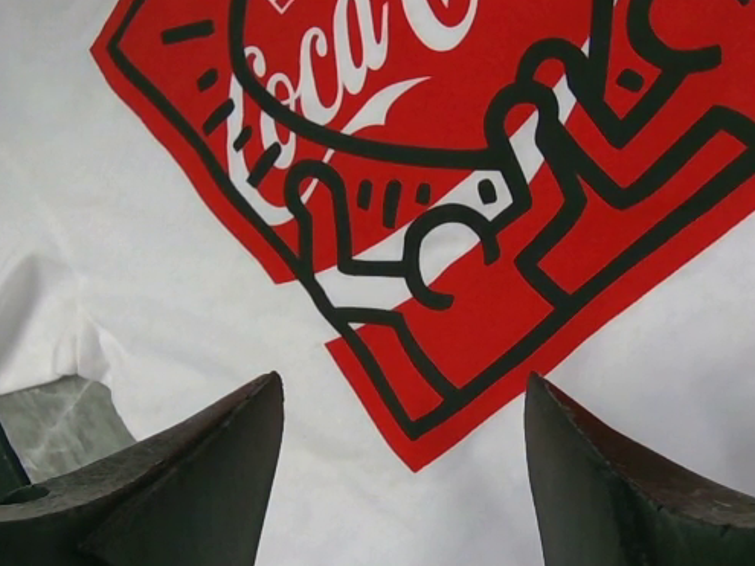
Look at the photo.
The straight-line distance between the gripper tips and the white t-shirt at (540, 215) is 10.8 cm.
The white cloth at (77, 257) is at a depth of 30.4 cm.
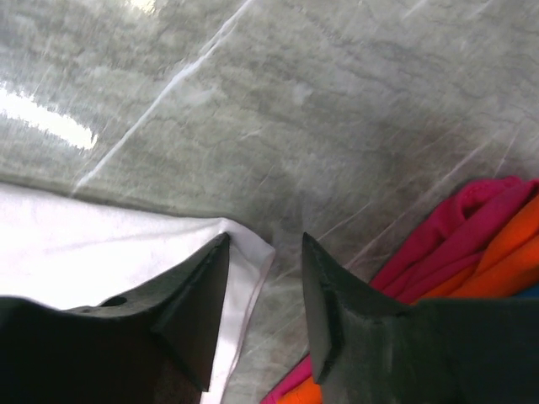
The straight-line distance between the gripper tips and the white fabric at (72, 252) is 8.4 cm.
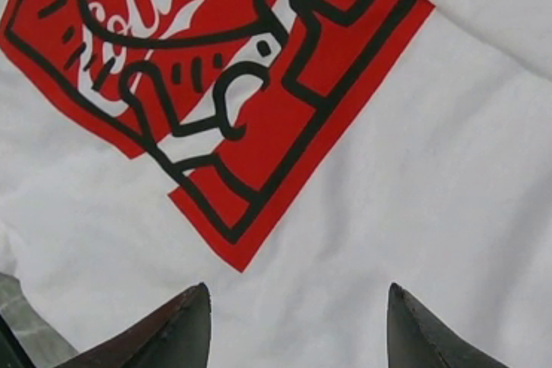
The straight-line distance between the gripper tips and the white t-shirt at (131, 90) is 24.0 cm.
